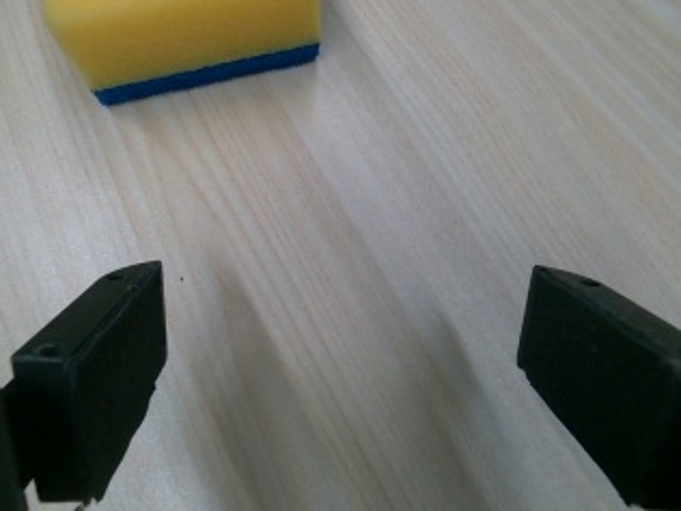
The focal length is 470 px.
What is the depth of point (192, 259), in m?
0.129
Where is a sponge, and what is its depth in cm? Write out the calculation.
Pixel: (149, 44)
Opposite edges: (63, 49), (317, 49)
Size in pixels = 317 − 63 = 254 px
Physical size ≈ 7.0 cm
Depth = focal length × physical size ÷ size in pixels = 470 × 7.0 ÷ 254 = 13.0 cm
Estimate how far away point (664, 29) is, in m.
0.144
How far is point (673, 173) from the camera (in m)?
0.131
